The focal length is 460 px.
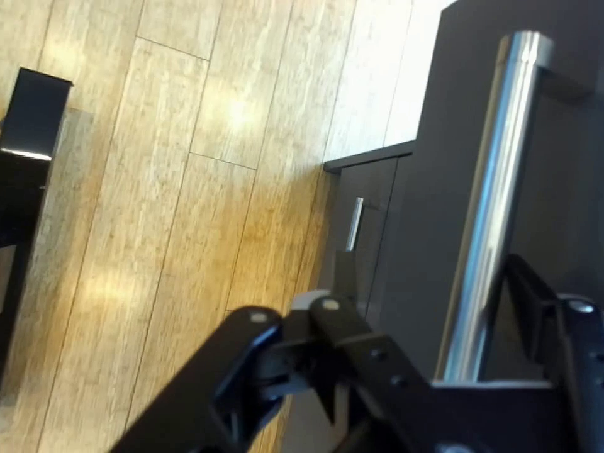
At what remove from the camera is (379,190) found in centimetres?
74.2

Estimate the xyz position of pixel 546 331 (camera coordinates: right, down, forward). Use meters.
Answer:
(0.070, 0.030, 0.126)

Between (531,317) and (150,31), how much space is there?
0.93m

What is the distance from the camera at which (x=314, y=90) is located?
1.01m

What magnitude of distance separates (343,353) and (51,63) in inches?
36.72

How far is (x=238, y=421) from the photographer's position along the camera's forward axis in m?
0.10

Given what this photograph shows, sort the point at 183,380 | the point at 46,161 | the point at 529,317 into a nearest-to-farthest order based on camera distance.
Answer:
the point at 183,380, the point at 529,317, the point at 46,161

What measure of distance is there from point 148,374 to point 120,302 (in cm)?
15.0

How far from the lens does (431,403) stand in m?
0.08

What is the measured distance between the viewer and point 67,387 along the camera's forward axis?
34.46 inches

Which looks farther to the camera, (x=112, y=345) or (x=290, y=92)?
(x=290, y=92)

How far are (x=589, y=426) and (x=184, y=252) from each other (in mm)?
905

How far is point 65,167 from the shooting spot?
0.86m

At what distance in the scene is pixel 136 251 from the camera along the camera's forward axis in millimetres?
906

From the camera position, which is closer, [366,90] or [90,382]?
[90,382]

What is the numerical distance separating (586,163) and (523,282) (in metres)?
0.05

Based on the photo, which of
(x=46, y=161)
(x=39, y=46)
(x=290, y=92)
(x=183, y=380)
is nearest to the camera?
(x=183, y=380)

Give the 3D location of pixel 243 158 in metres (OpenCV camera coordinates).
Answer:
(-0.120, -0.141, 0.965)

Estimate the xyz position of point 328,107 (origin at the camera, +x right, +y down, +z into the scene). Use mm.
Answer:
(59, -264, 1021)

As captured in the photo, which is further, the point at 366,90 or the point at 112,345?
the point at 366,90

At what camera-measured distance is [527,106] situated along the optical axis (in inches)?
6.02

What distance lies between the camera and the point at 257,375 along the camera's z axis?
11.3cm

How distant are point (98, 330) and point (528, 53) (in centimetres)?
89.9
